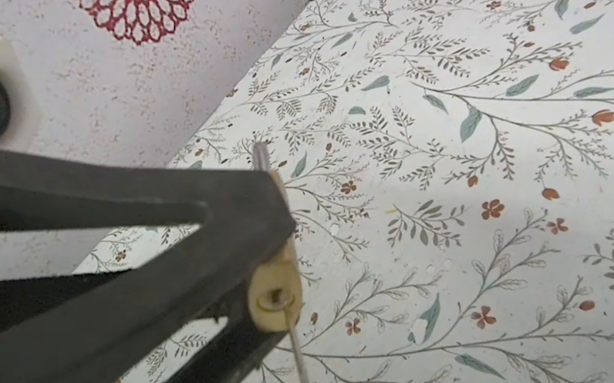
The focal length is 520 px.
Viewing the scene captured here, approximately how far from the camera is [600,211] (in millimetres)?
324

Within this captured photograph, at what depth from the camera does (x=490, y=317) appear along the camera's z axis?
0.315 meters

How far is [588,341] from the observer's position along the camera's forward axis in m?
0.281

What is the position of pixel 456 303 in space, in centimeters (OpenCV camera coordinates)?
(9.6, 6.6, 33.2)

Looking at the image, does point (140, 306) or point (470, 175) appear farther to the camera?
point (470, 175)

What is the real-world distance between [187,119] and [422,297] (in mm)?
474

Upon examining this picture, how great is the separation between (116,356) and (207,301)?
1.7cm

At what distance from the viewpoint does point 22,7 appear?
1.830ft

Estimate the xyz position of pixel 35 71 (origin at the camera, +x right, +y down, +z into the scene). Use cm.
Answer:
(-30.0, -12.6, 57.8)

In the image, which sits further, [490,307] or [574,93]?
[574,93]

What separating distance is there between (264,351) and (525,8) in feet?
1.578

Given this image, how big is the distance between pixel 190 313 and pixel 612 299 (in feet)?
0.911

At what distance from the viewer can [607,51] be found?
0.408m

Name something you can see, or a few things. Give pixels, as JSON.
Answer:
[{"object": "key", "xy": [305, 379]}]

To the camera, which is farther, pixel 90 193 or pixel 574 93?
pixel 574 93

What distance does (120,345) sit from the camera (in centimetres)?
8.3

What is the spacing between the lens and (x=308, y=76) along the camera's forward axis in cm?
60.5

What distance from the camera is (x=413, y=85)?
1.638ft
